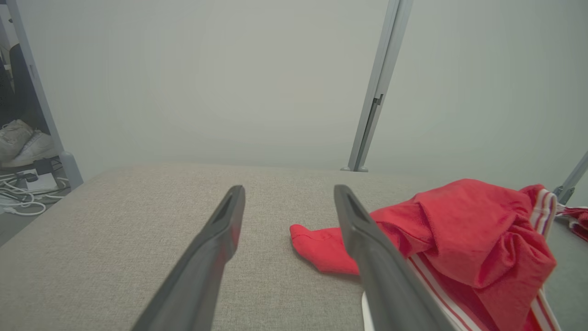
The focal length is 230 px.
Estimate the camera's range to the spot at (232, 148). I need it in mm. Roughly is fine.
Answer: Approximately 761 mm.
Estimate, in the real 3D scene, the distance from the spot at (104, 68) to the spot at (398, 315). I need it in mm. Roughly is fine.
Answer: About 857 mm apart.
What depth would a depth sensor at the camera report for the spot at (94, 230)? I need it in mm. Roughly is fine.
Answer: The camera is 284 mm from the spot at (94, 230).
